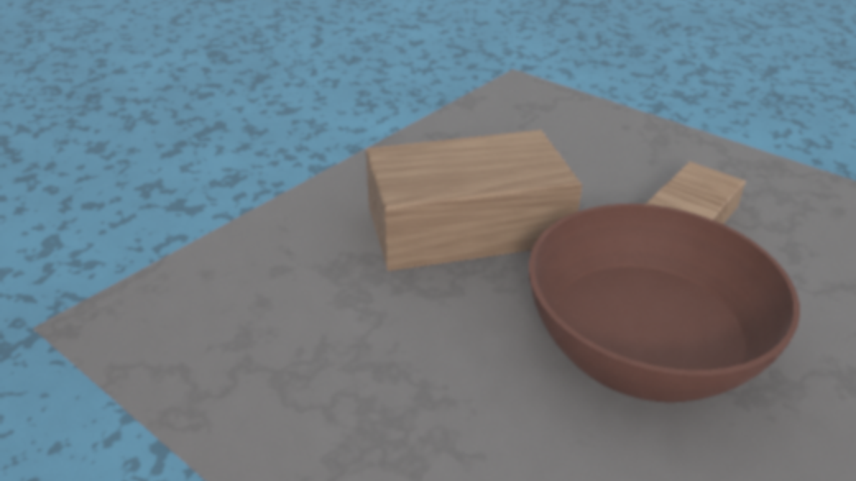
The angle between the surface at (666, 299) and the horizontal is 0°.
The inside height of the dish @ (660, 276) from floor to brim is 0.026m.
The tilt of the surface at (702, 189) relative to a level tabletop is 0°.
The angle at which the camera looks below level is 37°.
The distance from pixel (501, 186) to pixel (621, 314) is 0.075m.
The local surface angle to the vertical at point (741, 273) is 23°.
